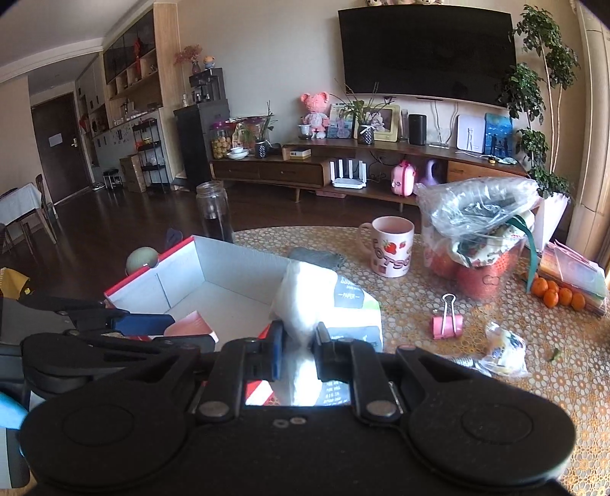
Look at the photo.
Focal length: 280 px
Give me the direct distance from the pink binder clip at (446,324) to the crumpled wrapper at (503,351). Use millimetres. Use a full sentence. A string stretched from the pink binder clip at (446,324) to the crumpled wrapper at (503,351) would measure 106 millimetres.
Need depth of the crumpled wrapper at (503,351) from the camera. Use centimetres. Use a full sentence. The crumpled wrapper at (503,351) lies at roughly 28.5 centimetres from the camera.
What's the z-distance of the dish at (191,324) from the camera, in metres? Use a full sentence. In this image, the depth of the dish at (191,324) is roughly 0.219 metres.
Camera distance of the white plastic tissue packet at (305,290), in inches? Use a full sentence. The camera is separated from the white plastic tissue packet at (305,290) by 5.2 inches.
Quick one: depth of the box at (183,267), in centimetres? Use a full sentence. The z-distance from the camera to the box at (183,267) is 50.5 centimetres.
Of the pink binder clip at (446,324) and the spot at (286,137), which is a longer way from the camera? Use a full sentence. Of the pink binder clip at (446,324) and the spot at (286,137), the more remote from the camera is the spot at (286,137).
